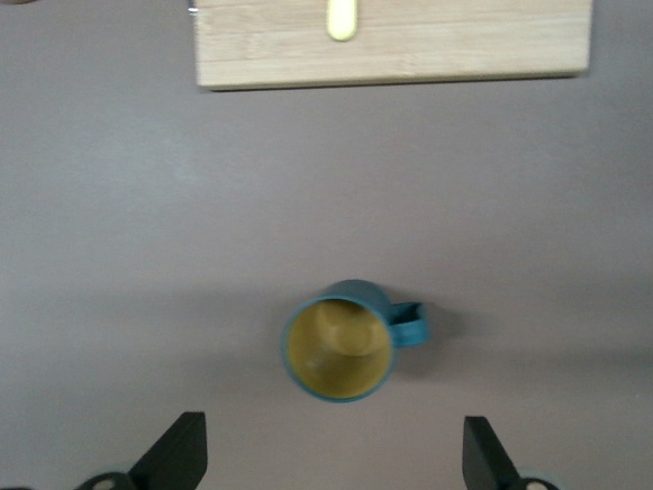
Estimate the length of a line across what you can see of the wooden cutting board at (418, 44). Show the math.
Physical size ≈ 32.9 cm
Edges: (196, 44), (588, 44)
Apparent size = 588 − 196 = 392 px
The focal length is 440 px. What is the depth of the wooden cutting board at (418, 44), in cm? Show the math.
Distance from the camera = focal length × physical size / apparent size = 440 × 32.9 / 392 = 36.9 cm
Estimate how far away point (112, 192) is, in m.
0.424
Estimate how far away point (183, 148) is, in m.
0.410
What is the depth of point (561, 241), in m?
0.383
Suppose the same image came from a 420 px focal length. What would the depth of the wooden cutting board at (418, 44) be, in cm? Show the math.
Distance from the camera = focal length × physical size / apparent size = 420 × 32.9 / 392 = 35.2 cm
